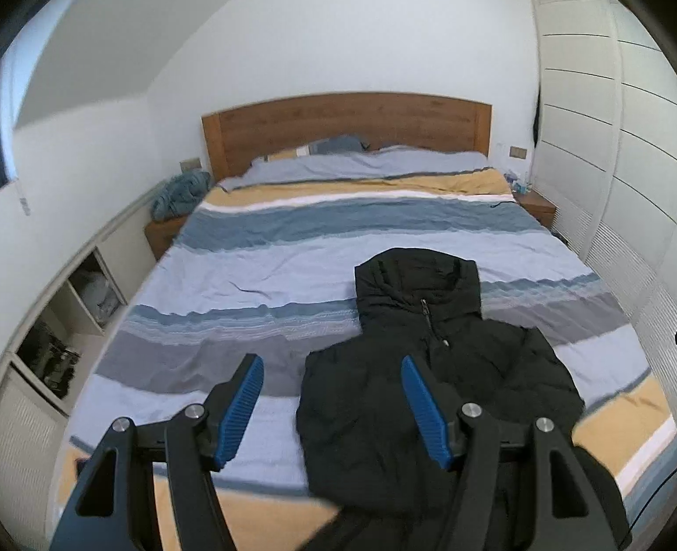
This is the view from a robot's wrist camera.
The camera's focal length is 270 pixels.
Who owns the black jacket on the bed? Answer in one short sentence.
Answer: I can't tell from the photo who owns the jacket.
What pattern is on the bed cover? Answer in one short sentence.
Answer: The bed cover has wide horizontal stripes.
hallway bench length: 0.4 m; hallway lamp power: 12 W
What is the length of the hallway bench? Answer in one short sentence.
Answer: The hallway bench is 0.4 m long.
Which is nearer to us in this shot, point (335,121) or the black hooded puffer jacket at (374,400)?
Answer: The black hooded puffer jacket at (374,400).
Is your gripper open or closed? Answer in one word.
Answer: Open
